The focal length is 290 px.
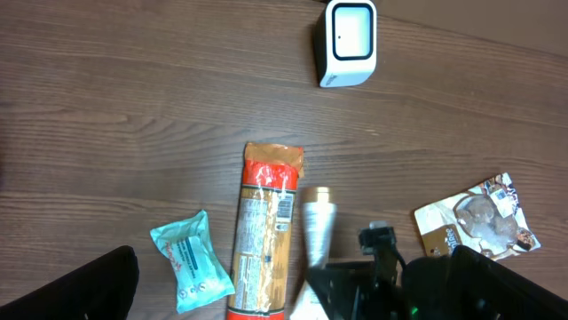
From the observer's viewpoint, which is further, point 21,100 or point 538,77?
point 538,77

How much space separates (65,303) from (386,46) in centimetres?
60.3

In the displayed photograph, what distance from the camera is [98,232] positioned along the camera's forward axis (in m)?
0.408

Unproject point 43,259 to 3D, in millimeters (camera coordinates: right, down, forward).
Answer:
(-331, 134, 390)

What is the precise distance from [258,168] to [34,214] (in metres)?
0.316

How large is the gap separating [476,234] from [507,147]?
0.220 m

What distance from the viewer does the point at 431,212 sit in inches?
20.33

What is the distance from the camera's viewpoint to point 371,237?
0.363m

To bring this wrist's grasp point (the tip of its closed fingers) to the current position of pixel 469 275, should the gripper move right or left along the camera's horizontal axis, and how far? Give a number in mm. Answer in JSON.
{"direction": "right", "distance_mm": 47}

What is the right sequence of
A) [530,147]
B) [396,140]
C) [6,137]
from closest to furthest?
[6,137] → [396,140] → [530,147]

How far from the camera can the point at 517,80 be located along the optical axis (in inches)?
24.78

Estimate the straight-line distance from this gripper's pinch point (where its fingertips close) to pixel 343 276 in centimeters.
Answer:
28.9

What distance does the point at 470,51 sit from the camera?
1.987 ft

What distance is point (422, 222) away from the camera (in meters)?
0.514

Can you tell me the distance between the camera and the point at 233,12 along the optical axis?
490 millimetres

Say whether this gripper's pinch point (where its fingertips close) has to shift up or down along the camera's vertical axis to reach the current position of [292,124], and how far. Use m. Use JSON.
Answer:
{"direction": "up", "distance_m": 0.097}

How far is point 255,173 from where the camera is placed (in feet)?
1.467

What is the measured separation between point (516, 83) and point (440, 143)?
0.253m

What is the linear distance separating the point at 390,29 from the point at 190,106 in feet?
1.339

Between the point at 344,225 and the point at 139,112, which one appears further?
the point at 344,225

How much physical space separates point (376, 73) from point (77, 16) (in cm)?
50.3

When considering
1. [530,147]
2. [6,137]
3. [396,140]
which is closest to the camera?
[6,137]

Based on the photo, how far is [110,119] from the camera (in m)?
0.427

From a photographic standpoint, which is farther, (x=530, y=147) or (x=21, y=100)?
(x=530, y=147)

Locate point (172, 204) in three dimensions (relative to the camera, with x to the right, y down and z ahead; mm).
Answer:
(-172, 65, 436)

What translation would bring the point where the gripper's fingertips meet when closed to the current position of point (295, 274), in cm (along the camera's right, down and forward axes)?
(1.5, 15.0, 37.4)

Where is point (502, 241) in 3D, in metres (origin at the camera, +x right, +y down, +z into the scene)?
(0.401, 0.148, 0.527)
